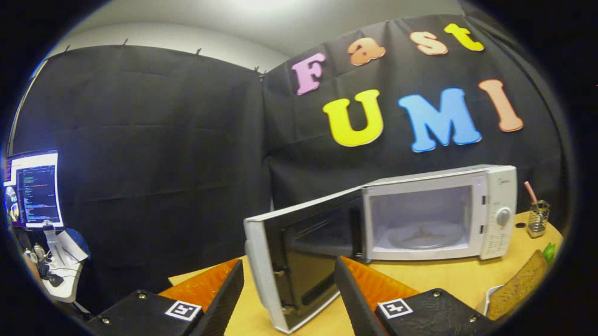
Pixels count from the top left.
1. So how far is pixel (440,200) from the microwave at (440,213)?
That's roughly 0.043 m.
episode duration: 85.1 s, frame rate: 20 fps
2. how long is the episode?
85.1 s
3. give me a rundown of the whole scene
A white microwave sits on a light wood table with its door swung open and nothing but the turntable visible inside. Black cloth hangs behind it with colorful letters spelling "Fast UMI", and a screen showing code is off to the left. The gripper's orange and black fingers reach in from the bottom of the frame.
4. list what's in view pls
An open microwave on a wooden table, black curtains, colorful letters on the backdrop, a monitor at the left, a wire holder at the right, and two gripper fingers with square markers.
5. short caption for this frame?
Gripper facing an open microwave
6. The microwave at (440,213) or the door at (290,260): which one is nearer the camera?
Should be the door.
